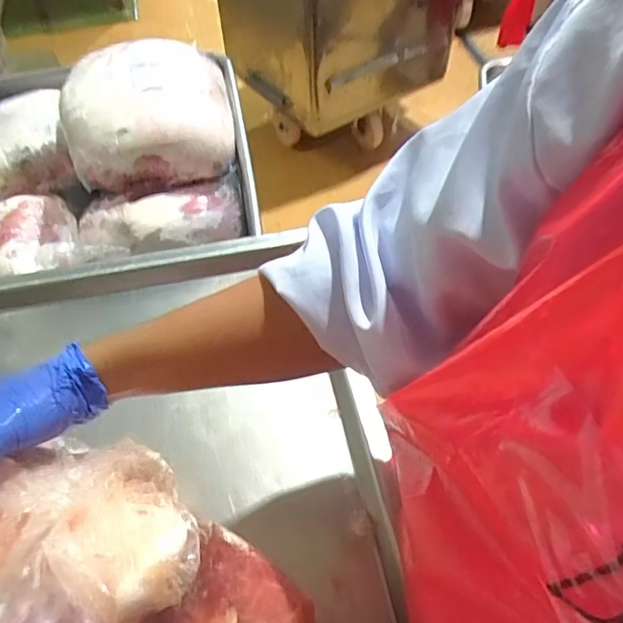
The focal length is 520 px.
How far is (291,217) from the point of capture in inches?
82.15

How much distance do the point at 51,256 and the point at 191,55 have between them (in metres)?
0.511

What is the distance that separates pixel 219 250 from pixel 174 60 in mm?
547

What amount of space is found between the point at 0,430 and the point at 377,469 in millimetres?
366

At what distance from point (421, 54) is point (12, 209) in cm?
158.9

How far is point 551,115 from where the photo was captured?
0.707ft

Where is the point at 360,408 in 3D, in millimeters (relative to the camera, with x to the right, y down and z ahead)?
(53, 107, 571)

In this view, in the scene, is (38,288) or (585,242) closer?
(585,242)

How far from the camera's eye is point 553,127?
0.215 metres

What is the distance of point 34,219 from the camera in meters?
0.961

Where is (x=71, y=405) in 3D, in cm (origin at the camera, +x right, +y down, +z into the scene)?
(-16.0, 6.3, 33.9)

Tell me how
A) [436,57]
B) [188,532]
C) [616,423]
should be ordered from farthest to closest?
1. [436,57]
2. [188,532]
3. [616,423]

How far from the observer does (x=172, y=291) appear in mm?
702

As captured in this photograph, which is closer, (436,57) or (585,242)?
(585,242)

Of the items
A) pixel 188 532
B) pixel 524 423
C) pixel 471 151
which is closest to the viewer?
pixel 524 423

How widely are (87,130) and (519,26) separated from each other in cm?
175.6

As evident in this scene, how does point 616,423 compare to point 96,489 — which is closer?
point 616,423

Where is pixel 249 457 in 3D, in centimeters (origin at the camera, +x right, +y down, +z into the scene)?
(-6.9, 16.2, 56.9)

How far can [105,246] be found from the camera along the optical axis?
931 millimetres

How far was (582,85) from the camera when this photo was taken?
0.207 metres

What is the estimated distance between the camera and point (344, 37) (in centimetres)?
197.3

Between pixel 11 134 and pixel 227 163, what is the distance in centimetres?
44.0

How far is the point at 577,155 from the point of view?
20.9 cm
